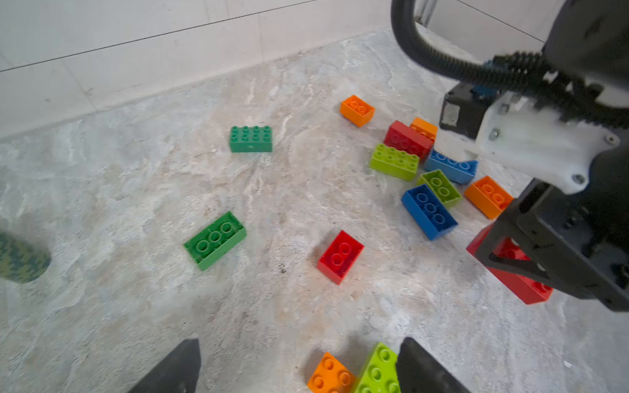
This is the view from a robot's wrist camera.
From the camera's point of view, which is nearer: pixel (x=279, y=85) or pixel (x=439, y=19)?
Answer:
The nearer one is pixel (x=279, y=85).
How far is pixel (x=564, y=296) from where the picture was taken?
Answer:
28.2 cm from the camera.
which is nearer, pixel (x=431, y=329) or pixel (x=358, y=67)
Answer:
Pixel (x=431, y=329), I think.
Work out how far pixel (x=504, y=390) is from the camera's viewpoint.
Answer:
I'd say 22.7 cm.
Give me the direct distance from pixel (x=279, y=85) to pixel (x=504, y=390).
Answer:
Around 49.5 cm, point to point.
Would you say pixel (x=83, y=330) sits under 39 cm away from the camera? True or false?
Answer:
true
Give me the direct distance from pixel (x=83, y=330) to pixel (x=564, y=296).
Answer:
My estimate is 50.5 cm.
